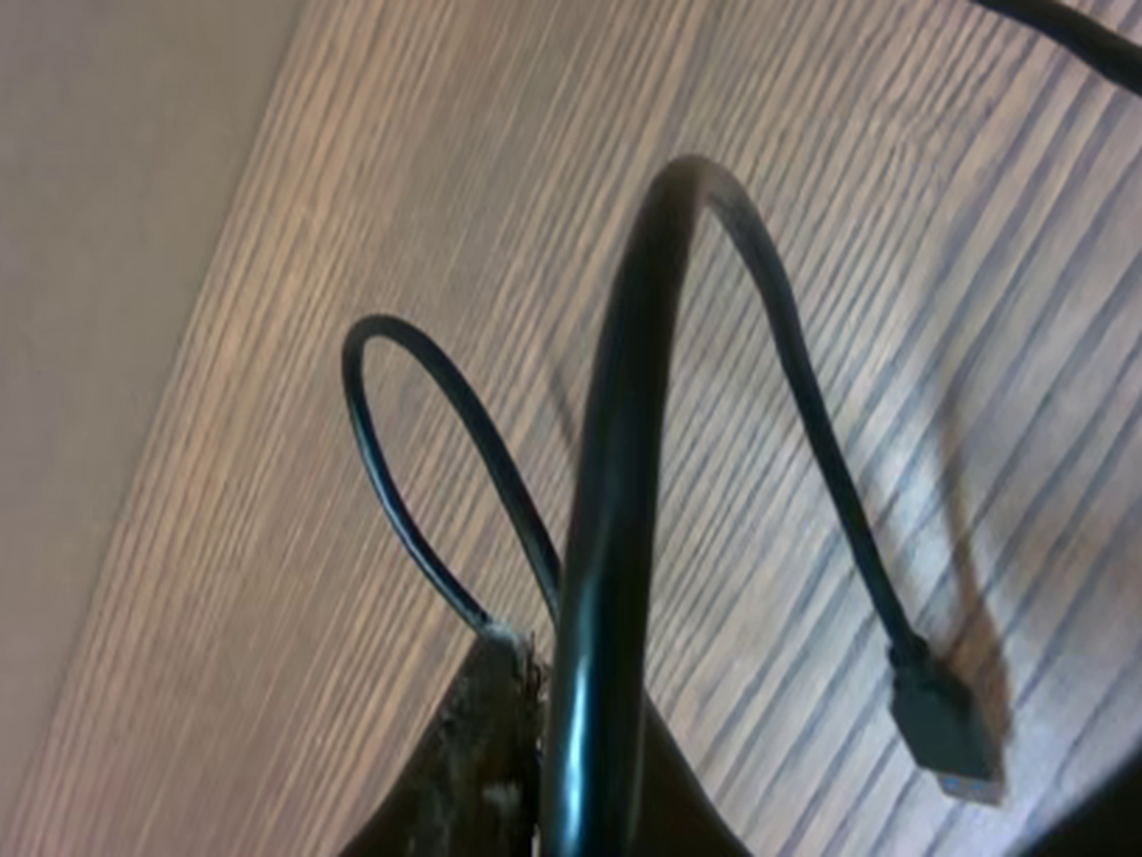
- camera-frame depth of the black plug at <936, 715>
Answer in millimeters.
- 198 millimeters.
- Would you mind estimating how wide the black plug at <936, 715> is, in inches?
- 0.7 inches.
